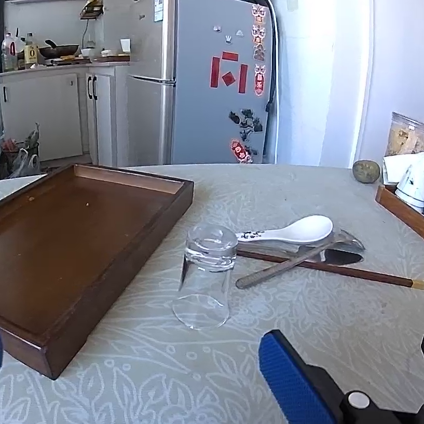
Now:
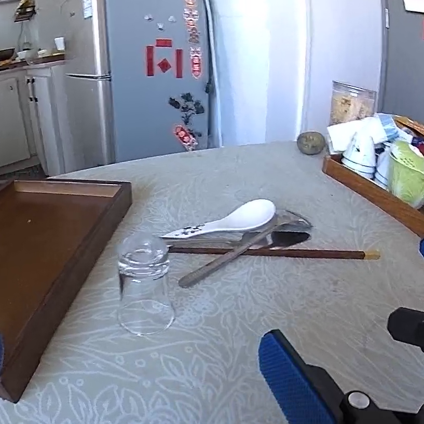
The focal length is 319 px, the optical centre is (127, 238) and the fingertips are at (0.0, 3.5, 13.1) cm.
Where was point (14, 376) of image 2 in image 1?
[58, 351]
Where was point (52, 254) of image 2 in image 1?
[108, 238]
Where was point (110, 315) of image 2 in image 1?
[164, 304]
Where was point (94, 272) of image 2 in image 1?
[150, 262]
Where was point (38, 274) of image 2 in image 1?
[92, 255]
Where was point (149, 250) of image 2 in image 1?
[219, 241]
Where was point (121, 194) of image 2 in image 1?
[183, 192]
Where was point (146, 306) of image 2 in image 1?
[201, 301]
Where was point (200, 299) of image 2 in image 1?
[256, 301]
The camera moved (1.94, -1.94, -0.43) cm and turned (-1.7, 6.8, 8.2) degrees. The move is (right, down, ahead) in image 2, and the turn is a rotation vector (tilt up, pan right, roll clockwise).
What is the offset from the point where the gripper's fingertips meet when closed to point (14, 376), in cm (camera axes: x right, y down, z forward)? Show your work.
Match in image 1: (58, 351)
Lens distortion: too large to triangulate
Depth ≈ 17.8 cm
Right of the camera ≈ -7.1 cm
Down from the camera ≈ 8.6 cm
From the fingertips = (right, down, depth) - fingertips = (-7.1, 8.6, 17.8) - (0.0, 3.5, 13.1) = (-7.1, 5.1, 4.7) cm
Between the fingers? no
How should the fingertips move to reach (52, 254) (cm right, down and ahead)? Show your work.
Match in image 1: (108, 238)
Lens distortion: small
Corrected for the turn = (108, 238) rotated by (1.7, -6.8, -8.2) degrees = (69, 234)
Disparity in y = 234 - 254 = -20 px
Pixels from centre = 234 - 238 = -4 px
Depth = (focal length · move down - pixels from centre · move ahead) / disparity = (319 · (-1.94) - (-4) · (-0.43)) / (-20) = (-618.86 - 1.72) / (-20) = -620.58 / (-20) = 31.0 cm
Right of the camera ≈ -7.5 cm
Down from the camera ≈ 1.5 cm
From the fingertips = (right, down, depth) - fingertips = (-7.5, 1.5, 31.0) - (0.0, 3.5, 13.1) = (-7.5, -2.0, 17.9) cm
Between the fingers? no
